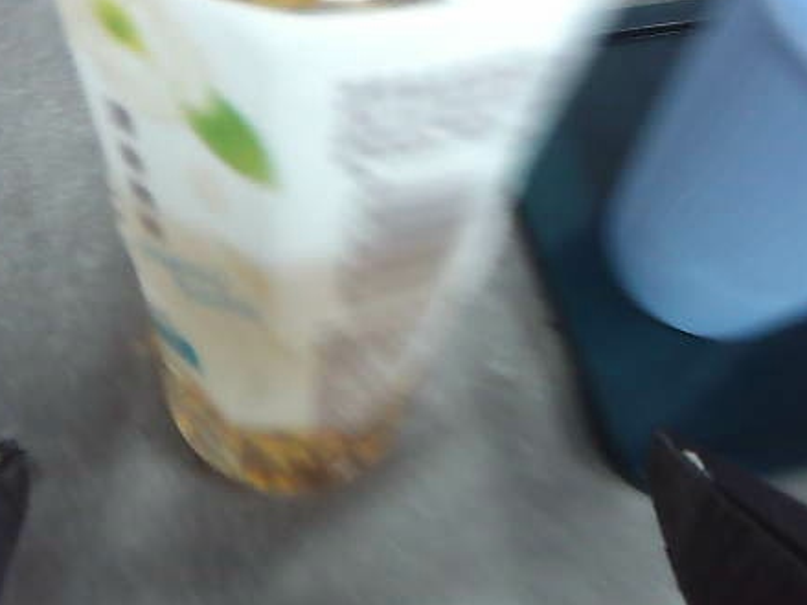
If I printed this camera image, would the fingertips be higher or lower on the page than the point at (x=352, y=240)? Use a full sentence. In the camera image, the fingertips appear lower than the point at (x=352, y=240).
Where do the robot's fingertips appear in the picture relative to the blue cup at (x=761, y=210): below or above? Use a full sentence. The robot's fingertips appear below the blue cup at (x=761, y=210) in the picture.
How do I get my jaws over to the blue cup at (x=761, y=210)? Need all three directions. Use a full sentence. For the jaws to reach the blue cup at (x=761, y=210), they need to travel 9.2 cm right, 1.6 cm up and 7.3 cm forward.
